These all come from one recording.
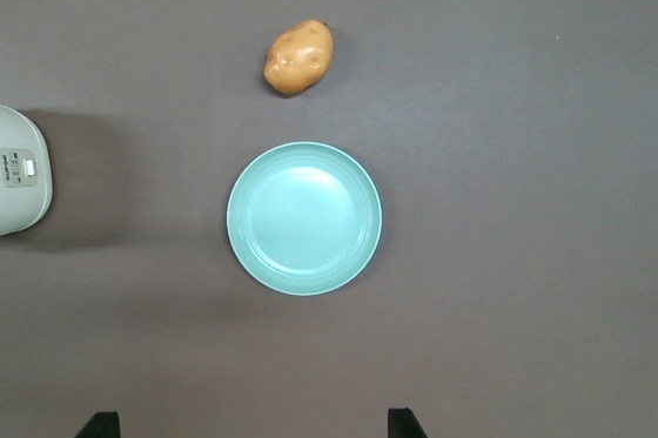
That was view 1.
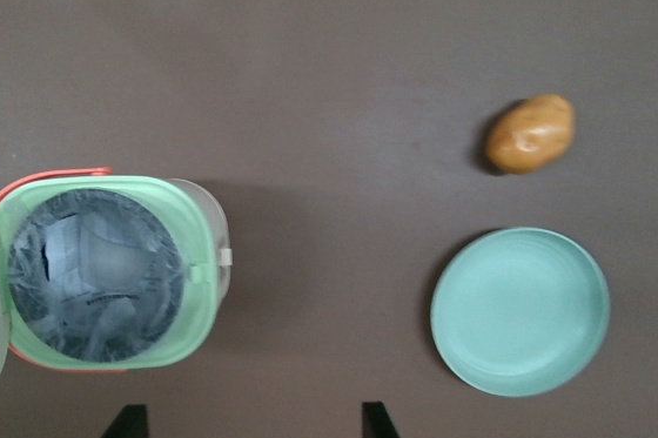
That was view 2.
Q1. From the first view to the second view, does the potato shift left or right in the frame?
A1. Right.

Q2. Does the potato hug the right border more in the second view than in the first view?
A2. Yes.

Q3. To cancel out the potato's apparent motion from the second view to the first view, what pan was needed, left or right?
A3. Left.

